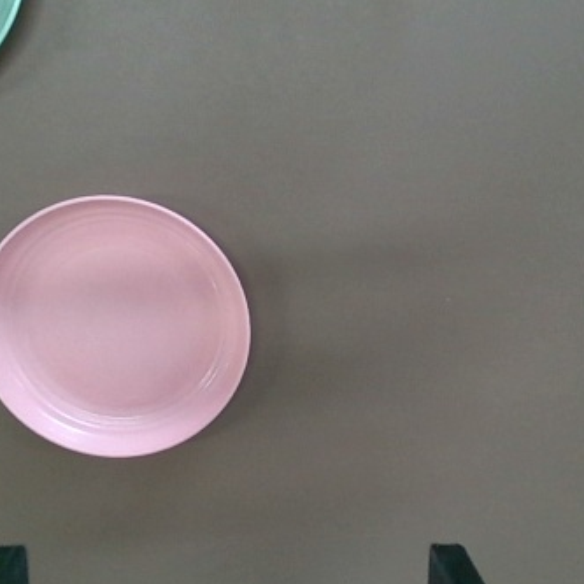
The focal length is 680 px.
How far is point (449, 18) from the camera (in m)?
0.47
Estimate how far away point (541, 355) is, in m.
0.54
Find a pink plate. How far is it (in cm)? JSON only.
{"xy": [111, 316], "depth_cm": 51.3}
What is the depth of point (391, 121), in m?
0.49
